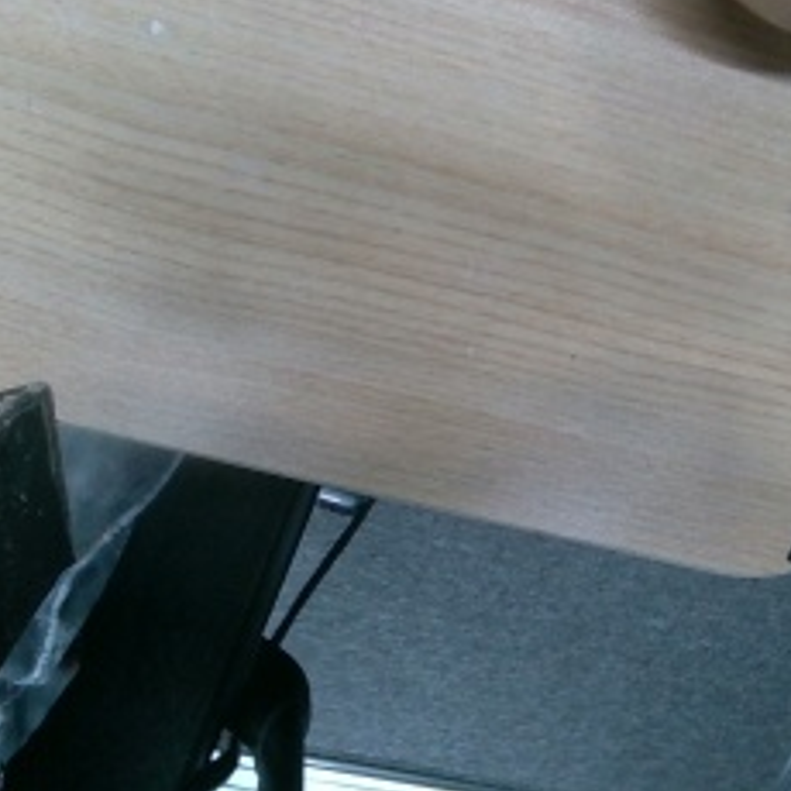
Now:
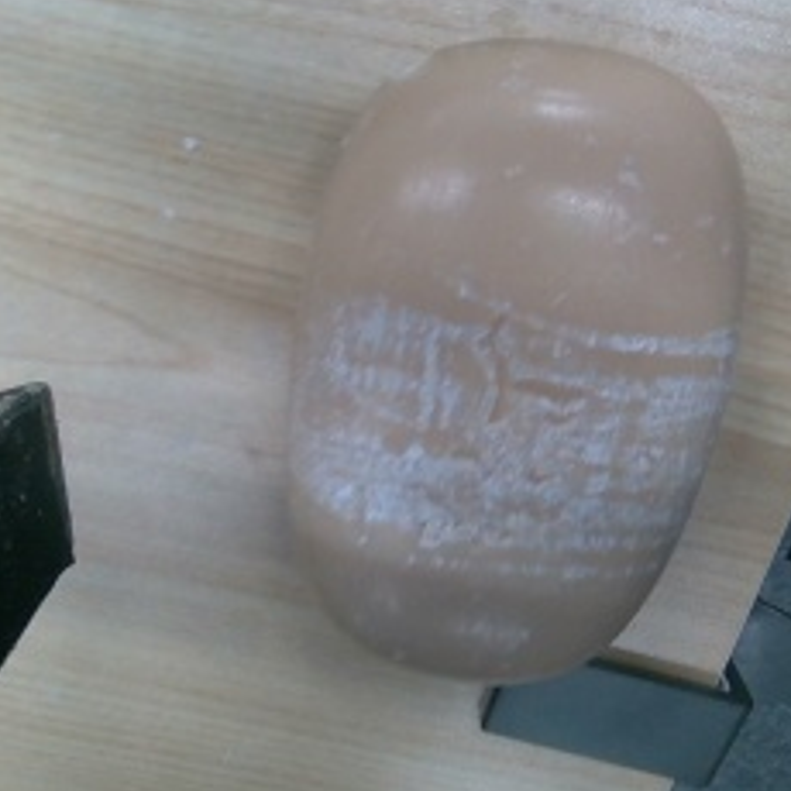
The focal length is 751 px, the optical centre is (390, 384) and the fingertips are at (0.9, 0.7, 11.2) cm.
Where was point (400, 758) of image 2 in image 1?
[689, 274]
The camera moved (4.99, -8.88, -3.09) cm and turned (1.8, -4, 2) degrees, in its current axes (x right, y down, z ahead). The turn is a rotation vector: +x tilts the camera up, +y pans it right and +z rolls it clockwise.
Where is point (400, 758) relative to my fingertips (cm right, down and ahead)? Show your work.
Match in image 1: (689, 274)
Lens distortion: small
Corrected for the turn = (689, 274) rotated by (-1.8, 4, -2) degrees = (746, 283)
Parallax in y = 283 − 758 = -475 px
Pixels from centre = 283 − 384 = -101 px
Depth = (focal length × move down − pixels from centre × move ahead) ÷ parallax = (751 × (-8.88) − (-101) × (-3.09)) ÷ (-475) = (-6668.88 − 312.09) ÷ (-475) = -6980.97 ÷ (-475) = 14.7 cm
Right of the camera = (x − centre x) × depth ÷ focal length = (400 − 390) × 14.7 ÷ 751 = 0.2 cm
Down from the camera = (y − centre y) × depth ÷ focal length = (758 − 384) × 14.7 ÷ 751 = 7.3 cm
From the fingertips = (right, down, depth) − fingertips = (0.2, 7.3, 14.7) − (0.9, 0.7, 11.2) = (-0.7, 6.6, 3.5) cm
Between the fingers? no
